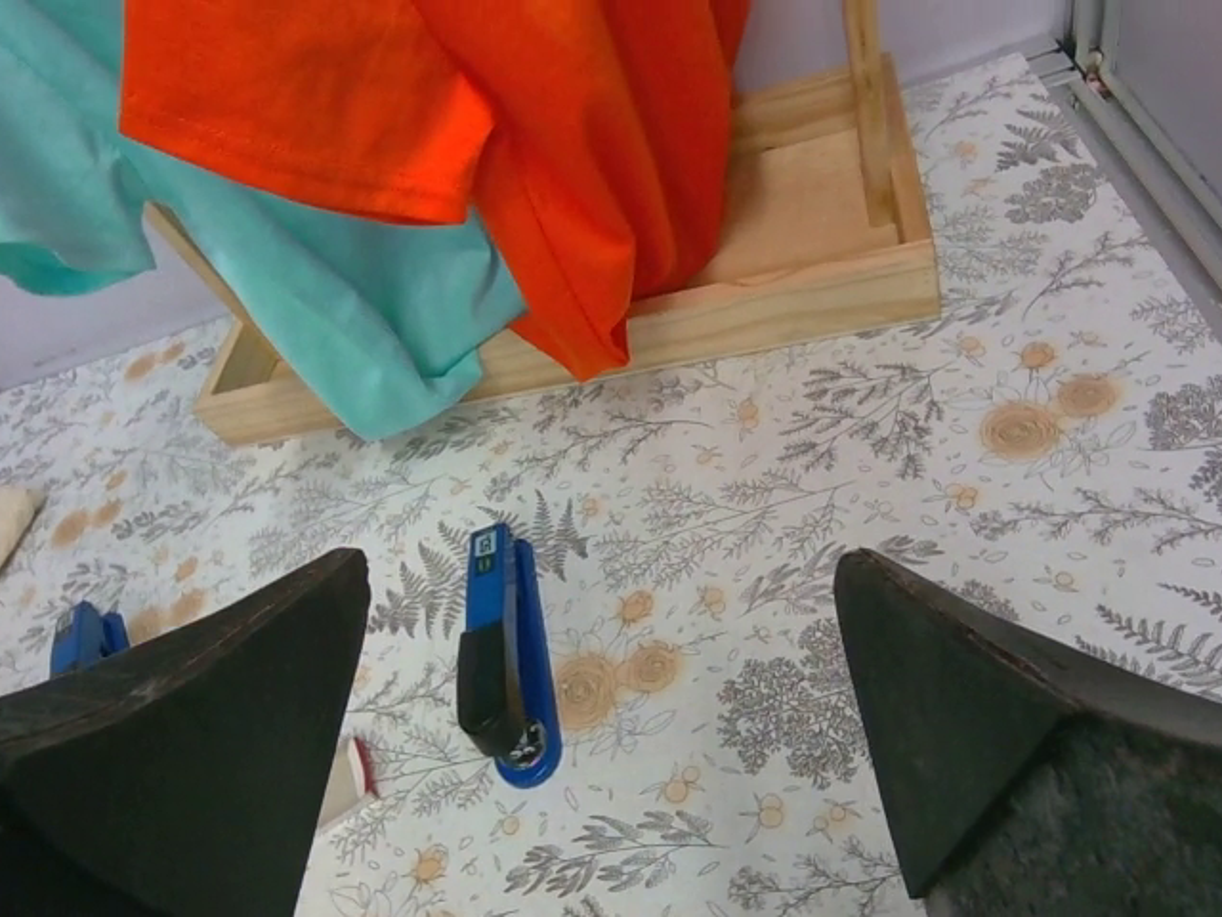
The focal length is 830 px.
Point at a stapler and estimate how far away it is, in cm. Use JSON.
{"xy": [505, 667], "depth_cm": 41.4}
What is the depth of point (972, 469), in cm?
44.9
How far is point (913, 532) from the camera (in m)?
0.440
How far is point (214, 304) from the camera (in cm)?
84.2
